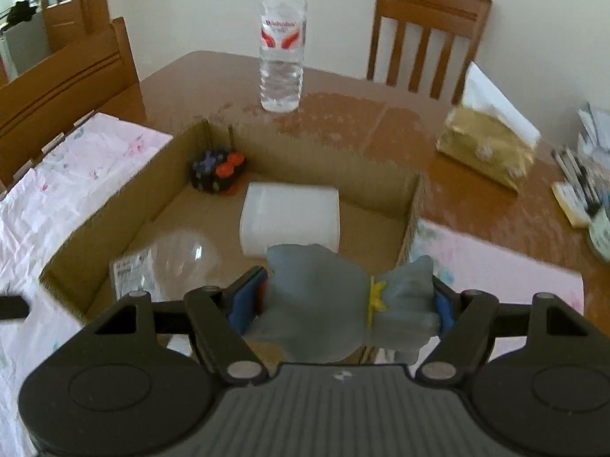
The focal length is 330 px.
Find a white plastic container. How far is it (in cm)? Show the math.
Location: (278, 213)
Opposite edges: (240, 220), (339, 220)
Size in pixels = 339 - 240 = 99 px
True size ≈ 8.3 cm
Depth = focal length * true size / size in pixels = 330 * 8.3 / 99 = 27.7 cm
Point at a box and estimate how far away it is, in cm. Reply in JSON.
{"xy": [379, 195], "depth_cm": 32.7}
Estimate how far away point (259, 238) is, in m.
0.26
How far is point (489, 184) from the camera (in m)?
0.41
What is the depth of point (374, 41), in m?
1.04
